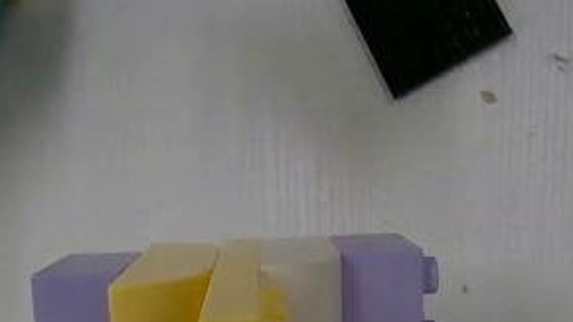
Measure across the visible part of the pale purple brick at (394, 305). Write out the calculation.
Physical size: about 1.9 cm
Endpoints: (342, 308), (423, 304)
Apparent size = sqrt((423 - 342)^2 + (308 - 304)^2) = 81 px
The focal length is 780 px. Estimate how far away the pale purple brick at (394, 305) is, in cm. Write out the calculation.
Depth = focal length * physical size / apparent size = 780 * 1.9 / 81 = 18.3 cm
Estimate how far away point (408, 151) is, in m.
0.290
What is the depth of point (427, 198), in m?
0.288
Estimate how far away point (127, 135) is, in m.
0.333
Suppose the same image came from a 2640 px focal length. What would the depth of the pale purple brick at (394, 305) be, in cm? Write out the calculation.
Depth = focal length * physical size / apparent size = 2640 * 1.9 / 81 = 61.9 cm
